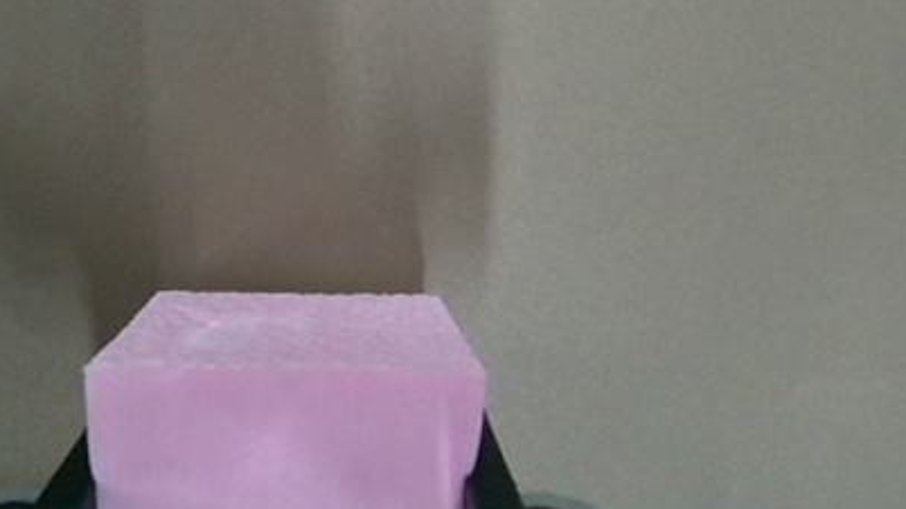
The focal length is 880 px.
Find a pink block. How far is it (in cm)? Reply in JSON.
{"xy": [282, 440], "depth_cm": 12.8}
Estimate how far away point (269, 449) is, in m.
0.128
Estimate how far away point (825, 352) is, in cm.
20.2
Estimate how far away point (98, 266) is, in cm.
18.6
